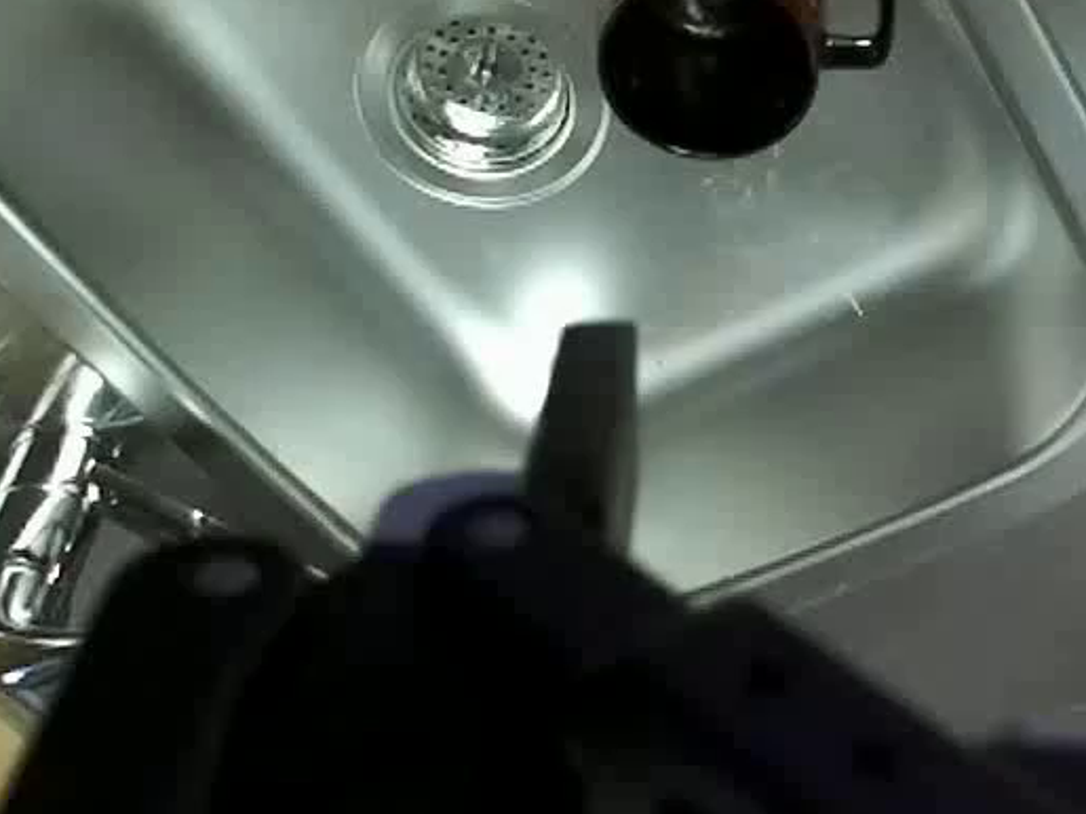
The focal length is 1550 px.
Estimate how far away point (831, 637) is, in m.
0.739
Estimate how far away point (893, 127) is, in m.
0.739
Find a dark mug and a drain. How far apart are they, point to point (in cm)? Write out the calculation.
Dark mug: pixel (722, 45), depth ≈ 59.8 cm
Drain: pixel (477, 87), depth ≈ 72.8 cm
Difference across the image ≈ 11.6 cm
Depth difference = 72.8 - 59.8 = 13.0 cm
Total distance = sqrt(difference across the image^2 + depth difference^2) = sqrt(11.6^2 + 13.0^2) = 17.4 cm
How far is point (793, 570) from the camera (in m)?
0.710
